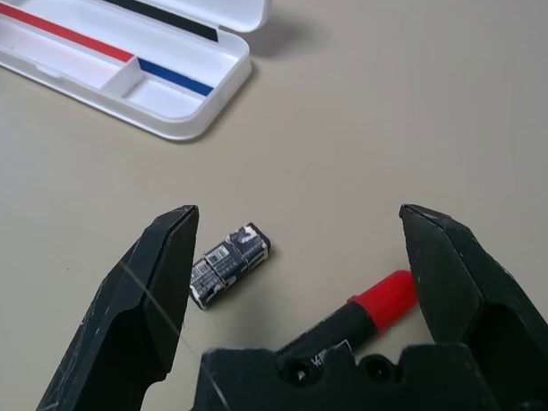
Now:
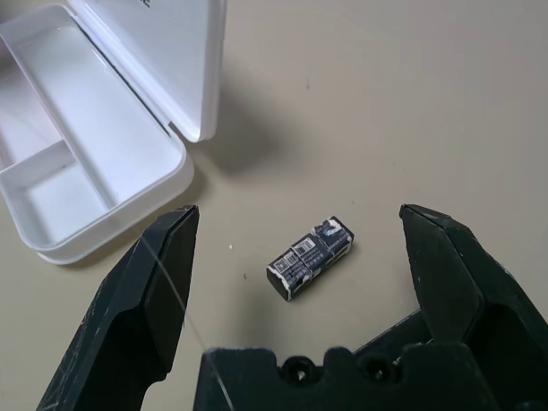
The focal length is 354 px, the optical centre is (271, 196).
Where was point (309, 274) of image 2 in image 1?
[221, 283]
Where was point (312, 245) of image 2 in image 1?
[226, 253]
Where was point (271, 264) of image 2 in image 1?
hidden
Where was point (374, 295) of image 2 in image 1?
[289, 302]
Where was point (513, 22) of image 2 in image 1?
[442, 25]
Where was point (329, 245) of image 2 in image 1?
[242, 253]
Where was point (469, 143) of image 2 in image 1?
[393, 145]
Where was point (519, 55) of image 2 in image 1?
[446, 58]
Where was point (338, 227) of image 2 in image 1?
[253, 234]
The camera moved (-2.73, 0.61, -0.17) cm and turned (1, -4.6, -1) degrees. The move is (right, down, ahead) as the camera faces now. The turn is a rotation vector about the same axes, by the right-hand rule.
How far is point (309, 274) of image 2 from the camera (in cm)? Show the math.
In image 1: (221, 283)
Lens distortion: small
With the camera's turn undone = (221, 283) rotated by (-1, 4.6, 1) degrees = (248, 288)
Parallax in x = 248 − 309 = -61 px
Pixels from centre = 248 − 271 = -23 px
Depth = (focal length × move right − pixels from centre × move ahead) / parallax = (354 × (-2.73) − (-23) × (-0.17)) / (-61) = (-966.42 − 3.91) / (-61) = -970.33 / (-61) = 15.9 cm
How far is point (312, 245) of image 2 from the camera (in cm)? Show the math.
In image 1: (226, 253)
Lens distortion: small
With the camera's turn undone = (226, 253) rotated by (-1, 4.6, 1) degrees = (254, 258)
Parallax in x = 254 − 312 = -58 px
Pixels from centre = 254 − 271 = -17 px
Depth = (focal length × move right − pixels from centre × move ahead) / parallax = (354 × (-2.73) − (-17) × (-0.17)) / (-58) = (-966.42 − 2.89) / (-58) = -969.31 / (-58) = 16.7 cm
